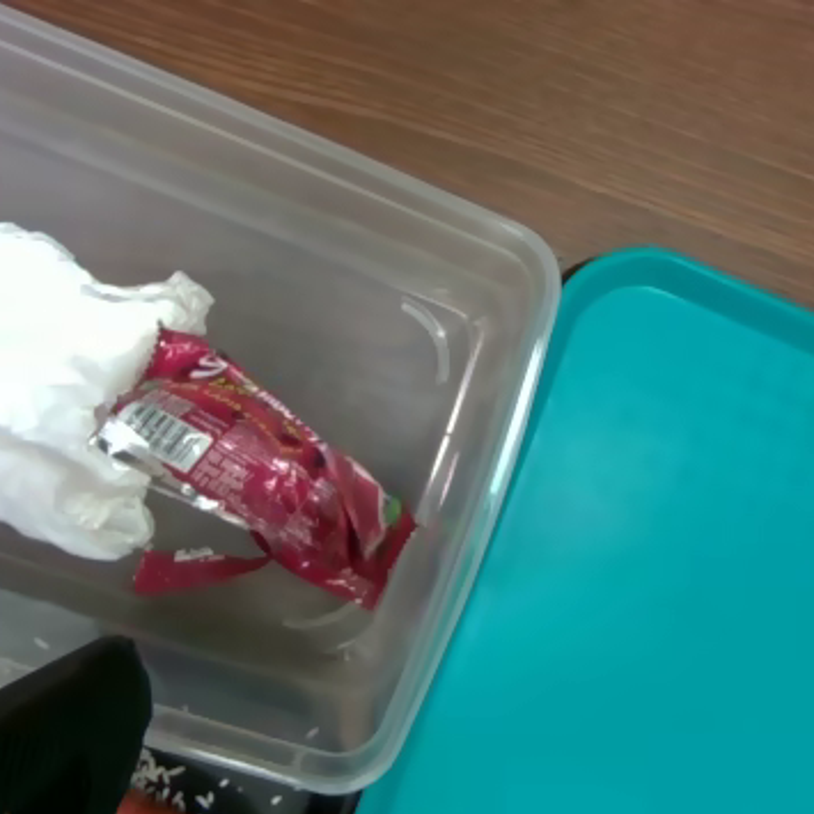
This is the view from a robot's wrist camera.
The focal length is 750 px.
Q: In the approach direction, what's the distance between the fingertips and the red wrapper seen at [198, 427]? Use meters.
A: Approximately 0.152 meters
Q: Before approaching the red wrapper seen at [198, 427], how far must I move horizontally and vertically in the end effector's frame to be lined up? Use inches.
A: Left: 4.0 inches / down: 1.7 inches
